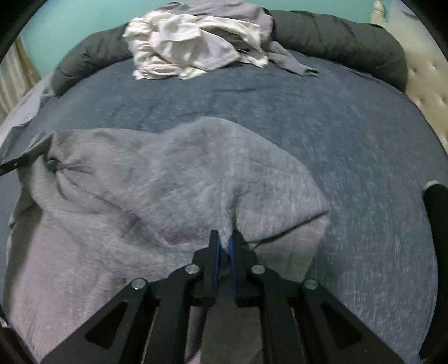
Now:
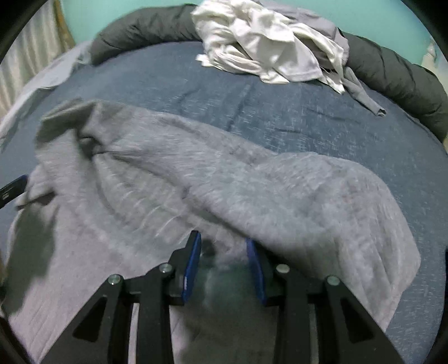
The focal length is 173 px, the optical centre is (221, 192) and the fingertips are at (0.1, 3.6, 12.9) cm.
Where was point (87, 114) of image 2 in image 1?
[49, 143]
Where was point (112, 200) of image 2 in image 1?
[71, 201]
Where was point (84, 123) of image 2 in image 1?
[48, 149]
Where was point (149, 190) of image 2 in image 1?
[87, 186]
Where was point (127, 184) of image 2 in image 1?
[76, 185]
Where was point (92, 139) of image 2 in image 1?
[55, 160]
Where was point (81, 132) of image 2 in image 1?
[47, 156]
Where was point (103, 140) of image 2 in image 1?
[60, 158]
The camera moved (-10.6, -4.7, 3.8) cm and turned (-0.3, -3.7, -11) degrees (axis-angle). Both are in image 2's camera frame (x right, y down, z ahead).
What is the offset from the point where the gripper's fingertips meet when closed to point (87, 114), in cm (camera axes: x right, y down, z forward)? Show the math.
Match in image 1: (49, 143)
Lens distortion: too large to triangulate
Depth by eye ~ 17.6 cm
Right of the camera ~ -19.7 cm
Down from the camera ~ -11.4 cm
Offset = (right, down, depth) - fingertips = (-19.7, -11.4, 17.6) - (0.1, 3.6, 12.9) = (-19.8, -15.0, 4.7) cm
Would the fingertips close on that exact spot? no
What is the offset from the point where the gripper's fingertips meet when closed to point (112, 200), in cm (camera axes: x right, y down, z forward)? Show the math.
Match in image 1: (71, 201)
Lens distortion: too large to triangulate
Depth by eye ~ 15.1 cm
Right of the camera ~ -11.1 cm
Down from the camera ~ 0.8 cm
Offset = (right, down, depth) - fingertips = (-11.1, 0.8, 15.1) - (0.1, 3.6, 12.9) = (-11.2, -2.8, 2.2) cm
Would the fingertips close on that exact spot? no
